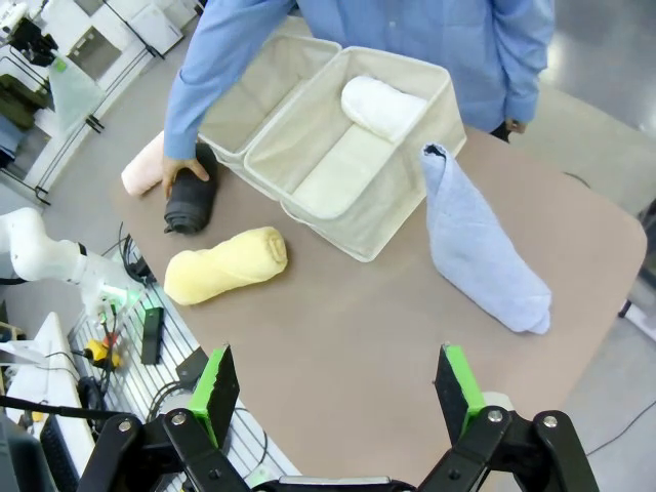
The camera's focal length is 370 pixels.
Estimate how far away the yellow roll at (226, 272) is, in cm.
63.0
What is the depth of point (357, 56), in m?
0.575
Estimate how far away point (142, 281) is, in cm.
95.6
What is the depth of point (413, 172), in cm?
50.8
